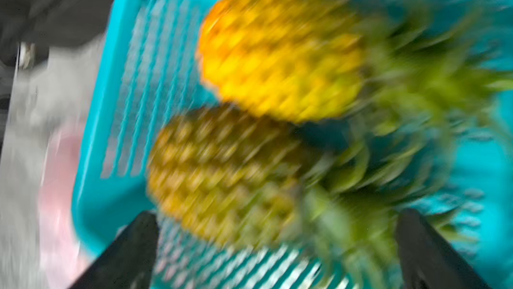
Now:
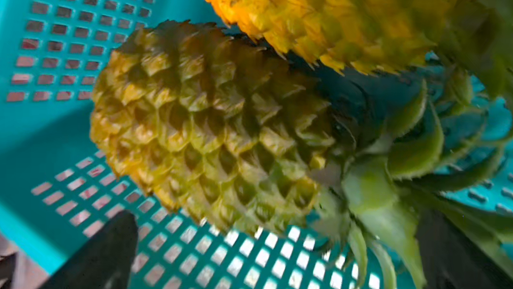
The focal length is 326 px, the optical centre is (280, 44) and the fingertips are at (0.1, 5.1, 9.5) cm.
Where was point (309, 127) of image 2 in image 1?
[281, 160]
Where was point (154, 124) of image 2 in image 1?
[183, 172]
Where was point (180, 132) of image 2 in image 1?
[196, 175]
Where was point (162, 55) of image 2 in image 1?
[187, 126]
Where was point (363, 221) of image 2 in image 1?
[317, 226]
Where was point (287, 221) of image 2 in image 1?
[273, 235]
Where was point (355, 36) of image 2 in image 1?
[294, 94]
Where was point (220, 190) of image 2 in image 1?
[223, 214]
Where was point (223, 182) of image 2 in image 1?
[223, 208]
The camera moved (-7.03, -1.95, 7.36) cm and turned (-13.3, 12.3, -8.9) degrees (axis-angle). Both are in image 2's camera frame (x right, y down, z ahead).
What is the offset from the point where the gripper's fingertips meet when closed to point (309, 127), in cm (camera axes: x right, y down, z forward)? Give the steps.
Match in image 1: (281, 160)
Lens distortion: small
Without the rotation = (281, 160) rotated by (13.3, -12.3, 8.9) degrees = (200, 75)
Disparity in x = 200 - 309 = -109 px
Pixels from centre = 200 - 280 = -80 px
Depth = (focal length * move right - pixels from centre * move ahead) / disparity = (326 * (-7.03) - (-80) * 7.36) / (-109) = (-2291.78 - (-588.8)) / (-109) = -1702.98 / (-109) = 15.6 cm
Right of the camera ~ 1.4 cm
Down from the camera ~ 3.7 cm
Offset = (right, down, depth) - fingertips = (1.4, 3.7, 15.6) - (0.1, 5.1, 9.5) = (1.3, -1.4, 6.1) cm
Between the fingers? no
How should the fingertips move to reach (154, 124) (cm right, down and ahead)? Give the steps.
Match in image 1: (183, 172)
Lens distortion: small
Without the rotation = (183, 172) rotated by (13.3, -12.3, 8.9) degrees = (95, 76)
Disparity in x = 95 - 154 = -59 px
Pixels from centre = 95 - 280 = -185 px
Depth = (focal length * move right - pixels from centre * move ahead) / disparity = (326 * (-7.03) - (-185) * 7.36) / (-59) = (-2291.78 - (-1361.6)) / (-59) = -930.18 / (-59) = 15.8 cm
Right of the camera ~ -6.1 cm
Down from the camera ~ 3.6 cm
Offset = (right, down, depth) - fingertips = (-6.1, 3.6, 15.8) - (0.1, 5.1, 9.5) = (-6.2, -1.5, 6.3) cm
Between the fingers? no
